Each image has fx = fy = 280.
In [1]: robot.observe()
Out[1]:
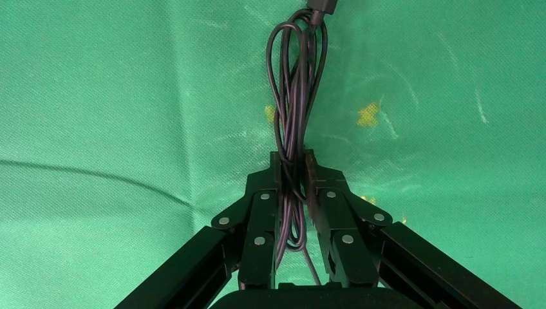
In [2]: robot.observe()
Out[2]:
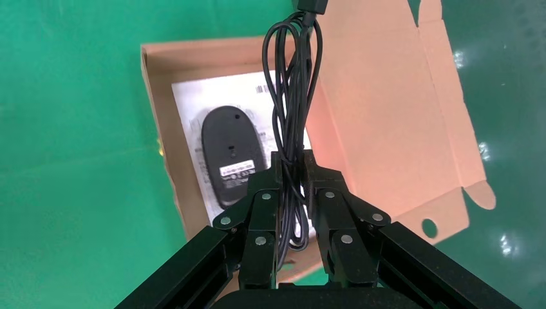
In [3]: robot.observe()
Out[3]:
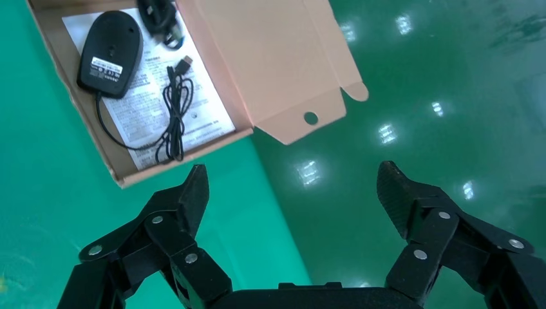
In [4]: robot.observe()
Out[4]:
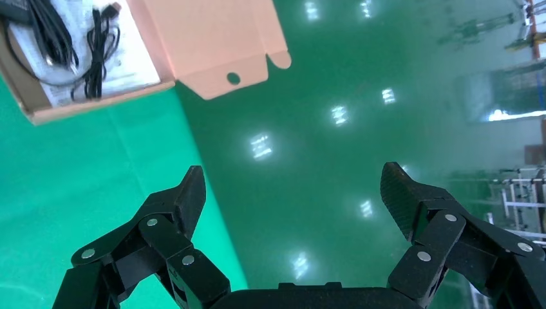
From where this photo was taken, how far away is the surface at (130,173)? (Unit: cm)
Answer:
Around 41.4 cm.
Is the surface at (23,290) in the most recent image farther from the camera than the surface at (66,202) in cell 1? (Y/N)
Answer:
Y.
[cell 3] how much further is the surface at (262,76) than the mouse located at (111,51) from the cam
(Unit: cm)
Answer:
Around 7.1 cm.
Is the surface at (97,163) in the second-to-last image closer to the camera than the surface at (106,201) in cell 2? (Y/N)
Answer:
N.
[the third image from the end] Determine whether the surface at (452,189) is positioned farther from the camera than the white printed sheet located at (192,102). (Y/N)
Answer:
Y.
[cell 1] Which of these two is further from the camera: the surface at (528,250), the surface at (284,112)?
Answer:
The surface at (528,250).
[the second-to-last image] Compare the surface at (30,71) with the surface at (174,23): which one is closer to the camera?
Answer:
The surface at (30,71).
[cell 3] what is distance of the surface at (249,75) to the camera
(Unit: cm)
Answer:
Around 40.3 cm.
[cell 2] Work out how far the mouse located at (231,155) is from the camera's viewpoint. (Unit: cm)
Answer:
Around 30.2 cm.
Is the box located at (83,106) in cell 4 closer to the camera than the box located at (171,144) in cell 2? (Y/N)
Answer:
N.
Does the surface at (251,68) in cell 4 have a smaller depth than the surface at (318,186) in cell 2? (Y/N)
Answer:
N.
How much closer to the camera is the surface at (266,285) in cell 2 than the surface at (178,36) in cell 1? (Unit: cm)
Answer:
7.9 cm.
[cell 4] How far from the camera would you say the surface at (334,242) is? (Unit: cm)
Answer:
Around 67.4 cm.
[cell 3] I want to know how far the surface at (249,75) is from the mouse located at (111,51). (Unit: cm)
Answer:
Around 17.6 cm.
